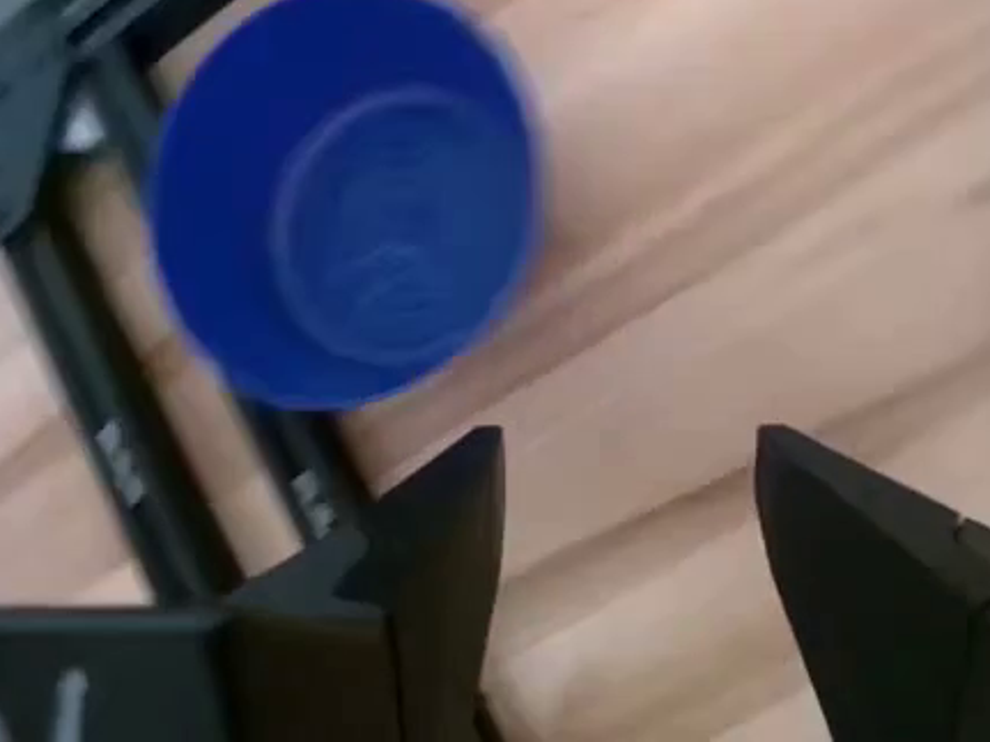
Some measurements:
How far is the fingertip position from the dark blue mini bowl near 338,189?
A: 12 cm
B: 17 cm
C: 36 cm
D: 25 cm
B

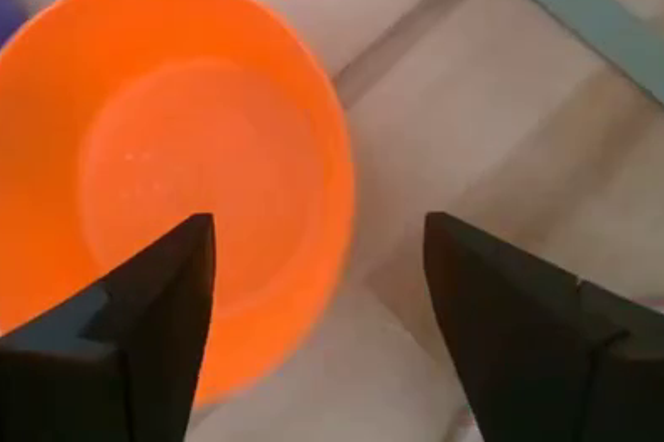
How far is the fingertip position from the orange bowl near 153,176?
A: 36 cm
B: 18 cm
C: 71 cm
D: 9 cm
D

